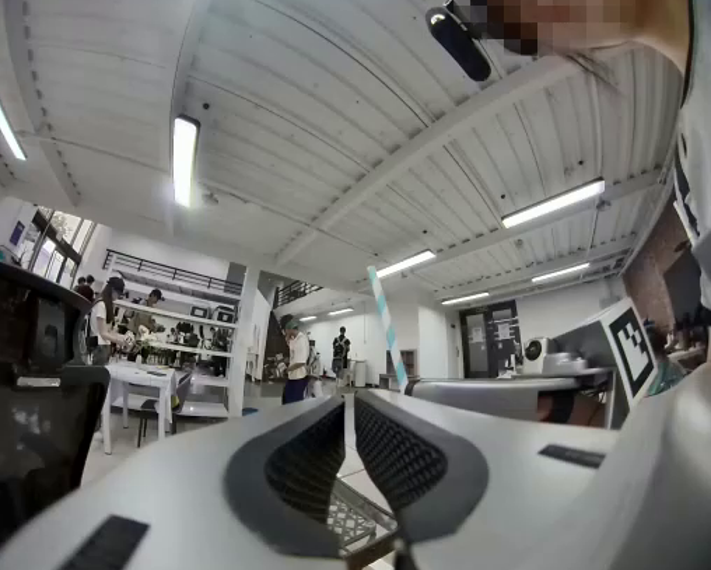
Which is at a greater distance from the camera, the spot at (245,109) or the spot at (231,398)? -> the spot at (231,398)
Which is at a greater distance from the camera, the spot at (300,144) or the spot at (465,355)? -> the spot at (465,355)
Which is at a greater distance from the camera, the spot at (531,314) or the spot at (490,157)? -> the spot at (531,314)
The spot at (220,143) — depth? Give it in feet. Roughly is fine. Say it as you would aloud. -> five feet
